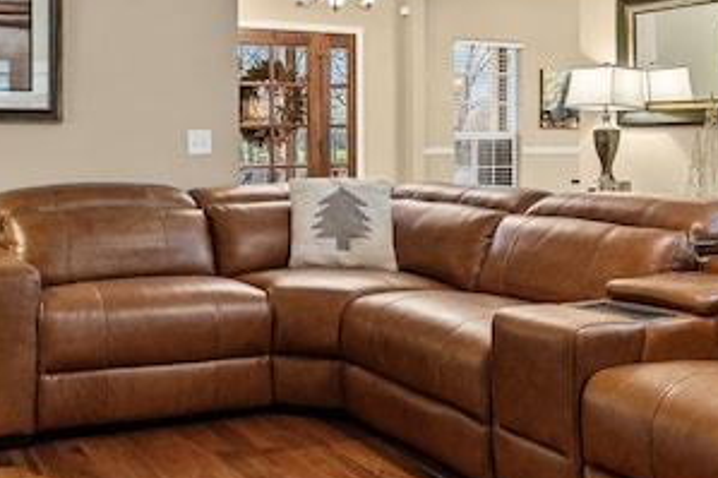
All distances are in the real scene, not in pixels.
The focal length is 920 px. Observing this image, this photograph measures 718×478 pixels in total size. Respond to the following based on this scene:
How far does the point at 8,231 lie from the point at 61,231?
0.74ft

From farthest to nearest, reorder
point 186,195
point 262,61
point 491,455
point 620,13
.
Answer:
point 262,61 → point 620,13 → point 186,195 → point 491,455

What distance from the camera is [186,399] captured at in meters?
3.51

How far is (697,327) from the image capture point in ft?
8.74

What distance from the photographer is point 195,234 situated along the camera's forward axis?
4.09 m

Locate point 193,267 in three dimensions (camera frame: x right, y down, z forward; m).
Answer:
(-0.73, 0.12, 4.03)

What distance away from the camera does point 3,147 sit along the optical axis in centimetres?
416

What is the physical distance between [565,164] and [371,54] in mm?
2296

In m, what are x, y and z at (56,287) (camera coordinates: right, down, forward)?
(-1.19, 0.19, 3.56)

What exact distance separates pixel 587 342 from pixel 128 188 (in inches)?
92.3

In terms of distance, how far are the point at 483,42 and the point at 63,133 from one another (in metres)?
4.99

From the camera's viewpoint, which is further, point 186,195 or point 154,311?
point 186,195

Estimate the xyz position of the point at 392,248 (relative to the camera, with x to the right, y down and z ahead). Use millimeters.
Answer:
(147, 37, 4255)

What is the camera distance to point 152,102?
4.51 meters

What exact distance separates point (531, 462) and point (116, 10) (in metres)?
2.95

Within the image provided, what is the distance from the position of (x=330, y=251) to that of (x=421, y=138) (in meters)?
4.10

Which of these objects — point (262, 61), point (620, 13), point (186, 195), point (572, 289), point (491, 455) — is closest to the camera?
point (491, 455)

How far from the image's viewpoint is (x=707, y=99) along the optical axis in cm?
531

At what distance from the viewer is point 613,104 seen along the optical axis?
15.9ft

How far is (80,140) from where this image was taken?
14.2 ft

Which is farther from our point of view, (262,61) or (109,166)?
(262,61)

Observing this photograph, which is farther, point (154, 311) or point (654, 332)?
point (154, 311)

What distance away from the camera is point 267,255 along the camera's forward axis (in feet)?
13.8
